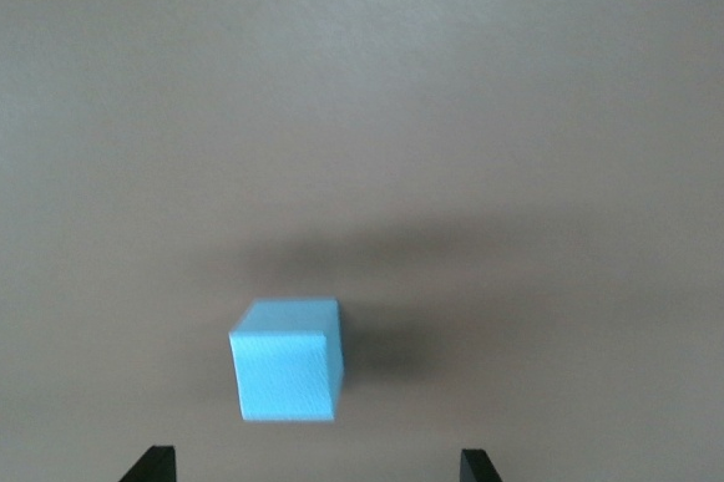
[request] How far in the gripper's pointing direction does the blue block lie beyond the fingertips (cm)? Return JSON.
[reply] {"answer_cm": 8.9}
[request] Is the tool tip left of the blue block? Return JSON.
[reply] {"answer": false}
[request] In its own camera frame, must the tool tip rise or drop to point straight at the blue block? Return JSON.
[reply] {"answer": "up"}
